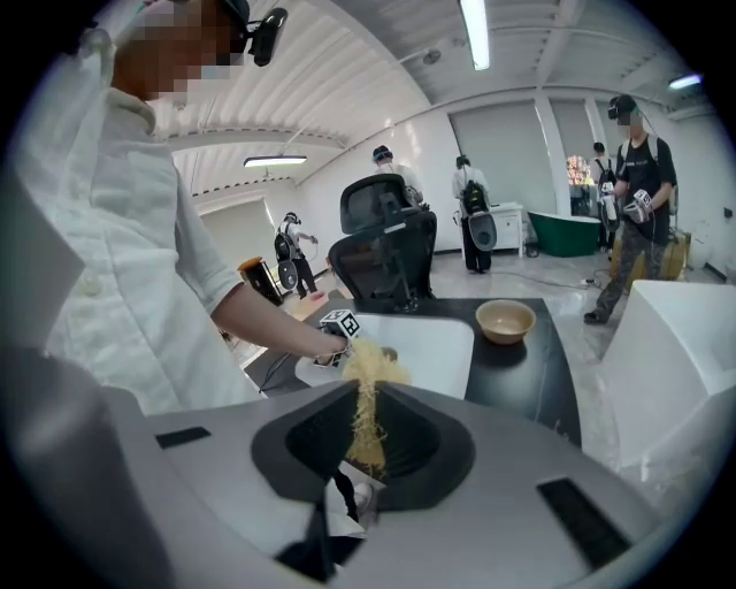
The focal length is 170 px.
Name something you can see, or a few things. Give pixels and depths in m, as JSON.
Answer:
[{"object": "scrubber", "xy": [369, 387], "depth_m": 0.102}]

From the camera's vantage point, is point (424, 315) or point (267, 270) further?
point (267, 270)

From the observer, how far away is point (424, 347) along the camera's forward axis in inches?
14.86

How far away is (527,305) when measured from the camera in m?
0.345

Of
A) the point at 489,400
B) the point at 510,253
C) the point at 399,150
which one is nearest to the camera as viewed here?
the point at 489,400

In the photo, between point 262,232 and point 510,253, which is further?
point 262,232

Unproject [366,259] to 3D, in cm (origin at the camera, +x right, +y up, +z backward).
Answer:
(-2.1, 14.0, -68.4)

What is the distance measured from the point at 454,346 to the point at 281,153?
3909 millimetres

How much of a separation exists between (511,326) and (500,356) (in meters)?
0.073

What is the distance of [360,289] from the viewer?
741 mm

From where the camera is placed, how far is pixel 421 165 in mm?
2701

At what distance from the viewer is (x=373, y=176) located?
0.568 metres

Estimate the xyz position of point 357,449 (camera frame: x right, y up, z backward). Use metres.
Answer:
(-0.010, -0.102, -0.092)

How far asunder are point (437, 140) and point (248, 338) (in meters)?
3.759

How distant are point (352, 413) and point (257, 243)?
4.415m

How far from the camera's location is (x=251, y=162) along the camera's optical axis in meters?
1.842

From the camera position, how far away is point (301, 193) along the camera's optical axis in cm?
420.3

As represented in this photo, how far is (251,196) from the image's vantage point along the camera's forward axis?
10.309ft
